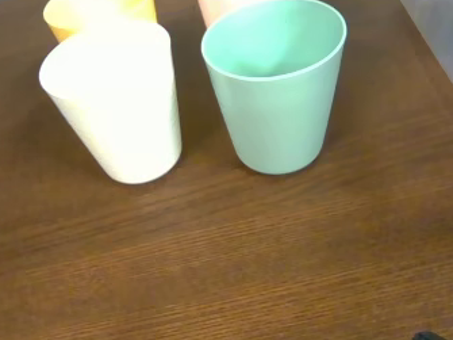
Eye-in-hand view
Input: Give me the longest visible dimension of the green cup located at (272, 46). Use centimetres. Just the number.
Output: 9.8
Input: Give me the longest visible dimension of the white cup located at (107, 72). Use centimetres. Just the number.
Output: 9.6
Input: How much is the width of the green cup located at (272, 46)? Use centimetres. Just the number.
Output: 6.5
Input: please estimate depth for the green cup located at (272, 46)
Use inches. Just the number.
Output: 10.8
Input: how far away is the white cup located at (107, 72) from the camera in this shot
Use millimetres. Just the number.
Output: 281
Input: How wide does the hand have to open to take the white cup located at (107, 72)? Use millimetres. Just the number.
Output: 67
